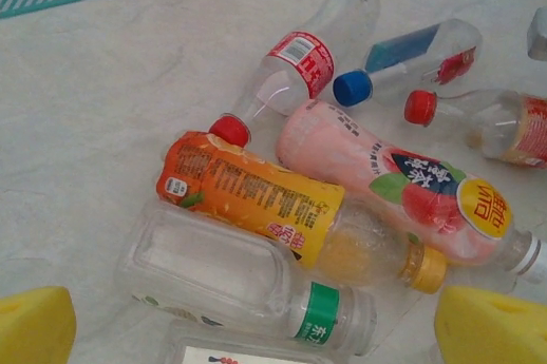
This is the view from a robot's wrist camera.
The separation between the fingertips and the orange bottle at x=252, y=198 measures 18.2 centimetres.
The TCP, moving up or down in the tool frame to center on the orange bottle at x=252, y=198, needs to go 7.6 centimetres down.
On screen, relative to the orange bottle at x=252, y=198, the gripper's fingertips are lower.
